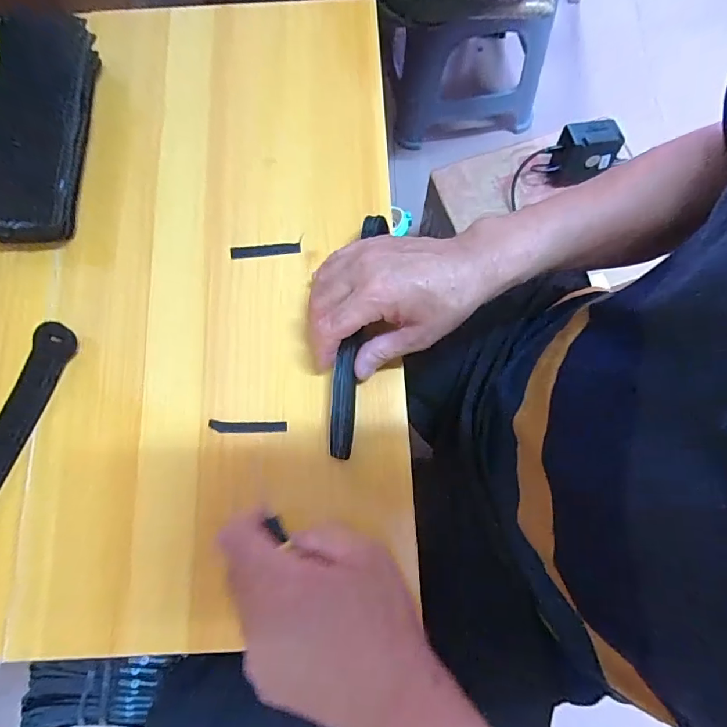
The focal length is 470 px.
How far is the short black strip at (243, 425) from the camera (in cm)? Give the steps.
Edges: (208, 426), (287, 428)
True span ≈ 6.3 cm
Span in the image = √((287 − 208)² + (428 − 426)²) = 79 px
Distance from the camera = focal length × true span / span in the image = 470 × 6.3 / 79 = 37.5 cm
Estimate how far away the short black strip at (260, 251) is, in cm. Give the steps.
Edges: (229, 254), (301, 248)
True span ≈ 6.3 cm
Span in the image = √((301 − 229)² + (254 − 248)²) = 72 px
Distance from the camera = focal length × true span / span in the image = 470 × 6.3 / 72 = 41.1 cm
